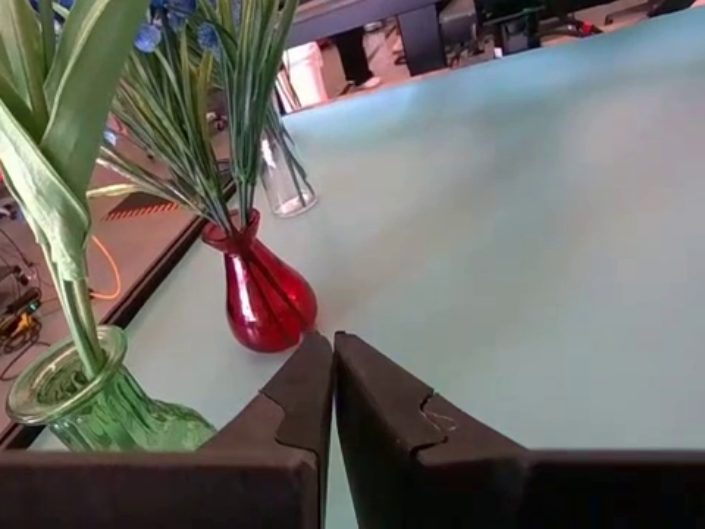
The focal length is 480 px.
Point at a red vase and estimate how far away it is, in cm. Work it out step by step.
Position in the image: (270, 294)
Edge pixels: (227, 293), (296, 271)
Span in the image = sqrt((296 - 227)**2 + (293 - 271)**2) = 72 px
Real span ~ 5.3 cm
Depth = focal length * real span / span in the image = 480 * 5.3 / 72 = 35.3 cm
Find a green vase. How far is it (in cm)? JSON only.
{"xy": [100, 413], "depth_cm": 18.1}
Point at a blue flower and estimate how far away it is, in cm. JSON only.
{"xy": [153, 41], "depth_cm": 26.7}
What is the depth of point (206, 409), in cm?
33.1
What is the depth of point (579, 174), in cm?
39.1
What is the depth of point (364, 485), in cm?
7.9
